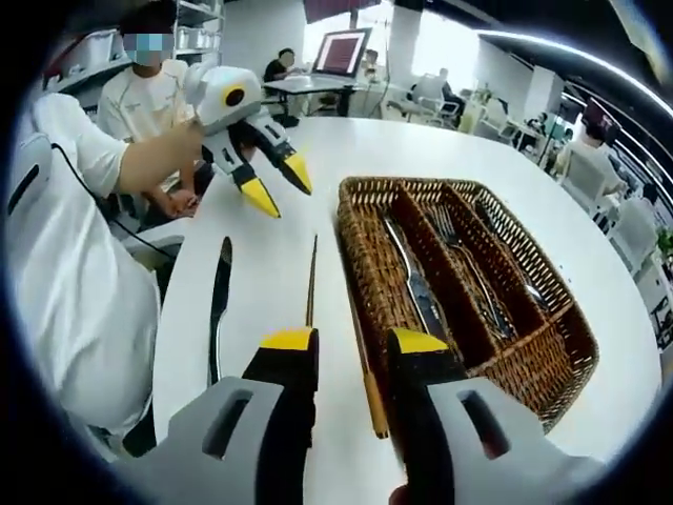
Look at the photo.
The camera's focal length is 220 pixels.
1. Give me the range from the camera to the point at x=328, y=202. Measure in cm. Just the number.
31.9
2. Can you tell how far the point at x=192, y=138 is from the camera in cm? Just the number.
20.1
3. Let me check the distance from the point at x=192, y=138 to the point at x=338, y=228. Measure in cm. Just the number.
22.1
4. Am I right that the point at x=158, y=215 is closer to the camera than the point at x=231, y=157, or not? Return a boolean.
False
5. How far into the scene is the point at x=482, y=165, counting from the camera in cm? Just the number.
53.3
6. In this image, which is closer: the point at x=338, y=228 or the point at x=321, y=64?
point at x=338, y=228
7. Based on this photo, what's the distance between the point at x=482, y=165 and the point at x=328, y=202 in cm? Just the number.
48.4
